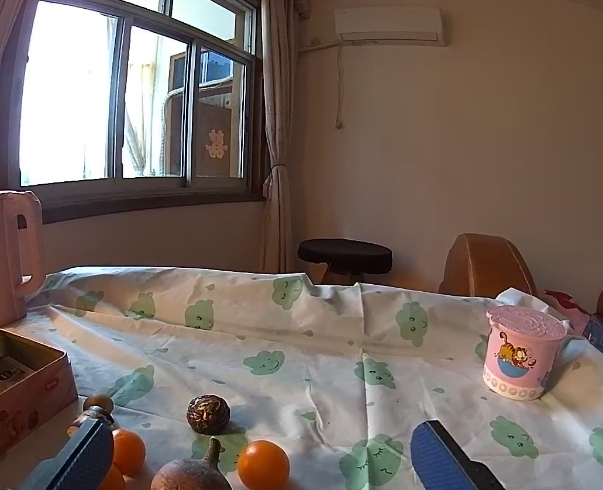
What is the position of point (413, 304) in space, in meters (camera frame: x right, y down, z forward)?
(0.154, 0.076, 0.470)

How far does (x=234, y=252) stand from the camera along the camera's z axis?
2.286 meters

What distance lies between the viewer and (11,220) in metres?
0.430

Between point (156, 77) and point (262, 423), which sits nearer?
point (262, 423)

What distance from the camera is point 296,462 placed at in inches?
8.96

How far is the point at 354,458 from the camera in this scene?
0.235 m

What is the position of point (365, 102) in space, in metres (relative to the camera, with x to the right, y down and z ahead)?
(0.485, -1.067, 2.486)

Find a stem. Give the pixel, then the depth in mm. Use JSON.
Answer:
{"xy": [214, 451], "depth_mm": 184}

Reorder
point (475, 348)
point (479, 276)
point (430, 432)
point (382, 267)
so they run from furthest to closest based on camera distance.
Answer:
point (382, 267)
point (479, 276)
point (475, 348)
point (430, 432)

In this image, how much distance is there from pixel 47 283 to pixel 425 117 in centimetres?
244.2

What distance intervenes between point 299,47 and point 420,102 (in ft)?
3.345

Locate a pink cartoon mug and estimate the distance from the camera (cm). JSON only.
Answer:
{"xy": [519, 361], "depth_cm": 32.4}

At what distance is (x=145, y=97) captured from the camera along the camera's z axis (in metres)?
1.655

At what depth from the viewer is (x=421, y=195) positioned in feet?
7.916

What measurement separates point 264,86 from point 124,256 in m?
1.518

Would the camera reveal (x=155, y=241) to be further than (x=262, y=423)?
Yes

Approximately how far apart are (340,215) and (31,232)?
2351mm

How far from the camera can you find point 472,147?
222.2 cm

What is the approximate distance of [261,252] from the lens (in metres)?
2.556
